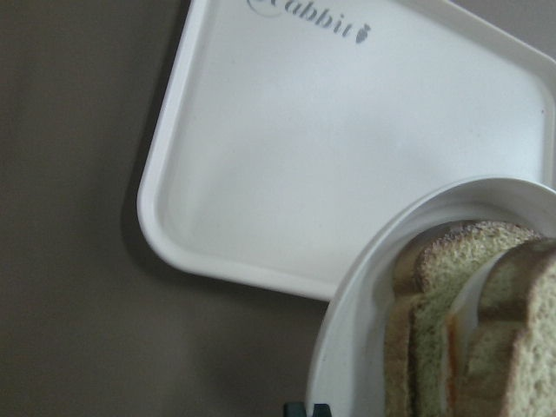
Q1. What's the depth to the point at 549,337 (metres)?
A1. 0.137

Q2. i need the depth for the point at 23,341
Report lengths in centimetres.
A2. 18.9

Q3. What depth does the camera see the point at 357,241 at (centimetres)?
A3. 25.8

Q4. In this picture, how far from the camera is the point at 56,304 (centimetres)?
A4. 19.5

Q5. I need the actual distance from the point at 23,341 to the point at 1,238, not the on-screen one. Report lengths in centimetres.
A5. 5.0

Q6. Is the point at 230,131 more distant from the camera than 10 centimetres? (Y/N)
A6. Y

